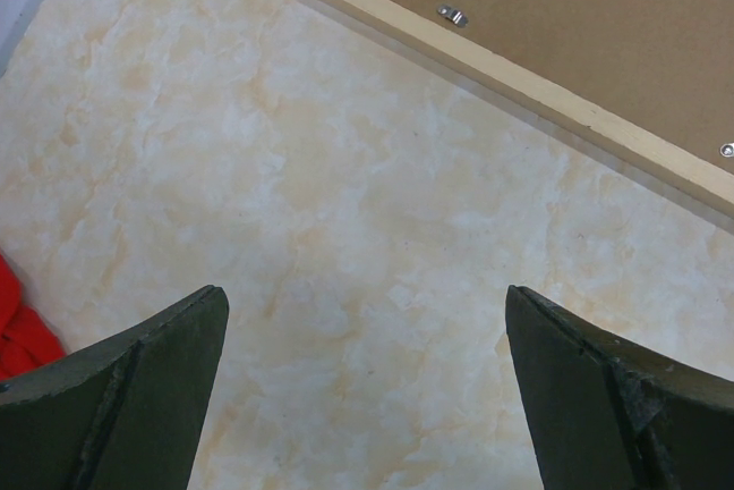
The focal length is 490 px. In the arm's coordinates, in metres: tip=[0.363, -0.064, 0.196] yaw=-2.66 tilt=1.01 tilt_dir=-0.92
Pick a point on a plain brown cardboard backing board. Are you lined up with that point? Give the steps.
Plain brown cardboard backing board: pixel (694, 47)
Spot straight below the gripper: (435, 298)
Gap right in the image ≈ 0.157 m
Gap up in the image ≈ 0.149 m
Image right, in the arm's axes = (cos(yaw), sin(yaw)) = (cos(-2.66), sin(-2.66)) = (-0.886, -0.463)
Image up, in the arm's axes = (-sin(yaw), cos(yaw)) = (0.463, -0.886)
Move = gap right · image right + gap up · image up = 0.157 · (-0.886, -0.463) + 0.149 · (0.463, -0.886) = (-0.070, -0.205) m
Goal = tip + move = (0.363, -0.064) + (-0.070, -0.205) = (0.293, -0.269) m
Length of the move = √((-0.070)² + (-0.205)²) = 0.217 m
Lined up (within 0.02 m)? 0.217 ≥ 0.02, so no
